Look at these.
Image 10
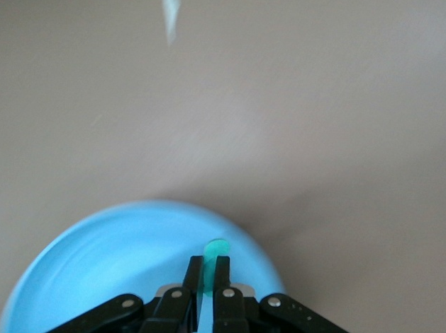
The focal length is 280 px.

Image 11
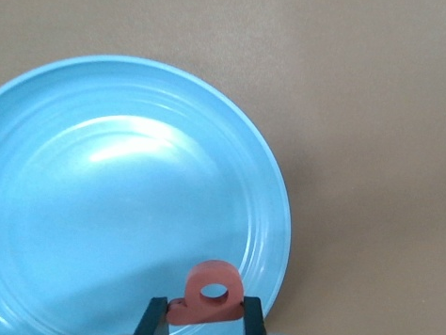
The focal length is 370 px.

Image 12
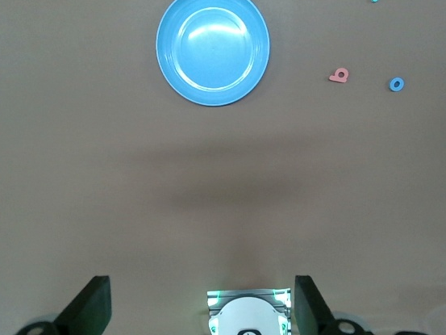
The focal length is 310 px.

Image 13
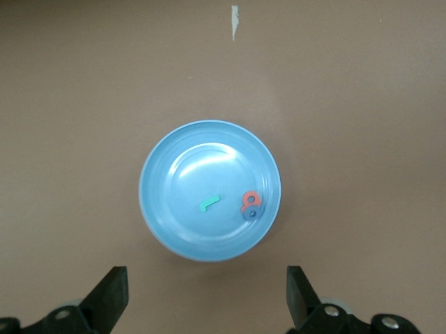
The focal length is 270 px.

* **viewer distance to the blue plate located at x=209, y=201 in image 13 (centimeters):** 39.0
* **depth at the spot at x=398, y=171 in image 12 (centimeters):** 62.9
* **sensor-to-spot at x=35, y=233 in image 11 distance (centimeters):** 21.3
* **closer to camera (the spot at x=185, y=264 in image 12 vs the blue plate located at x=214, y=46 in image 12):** blue plate located at x=214, y=46 in image 12
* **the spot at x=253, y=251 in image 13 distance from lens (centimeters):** 40.2
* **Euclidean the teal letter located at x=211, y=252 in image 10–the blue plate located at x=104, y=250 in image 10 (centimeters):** 9.6
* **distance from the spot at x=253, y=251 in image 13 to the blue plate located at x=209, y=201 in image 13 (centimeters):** 10.1
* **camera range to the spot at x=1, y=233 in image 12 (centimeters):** 68.3
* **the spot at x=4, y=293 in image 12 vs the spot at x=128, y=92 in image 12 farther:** spot at x=4, y=293 in image 12
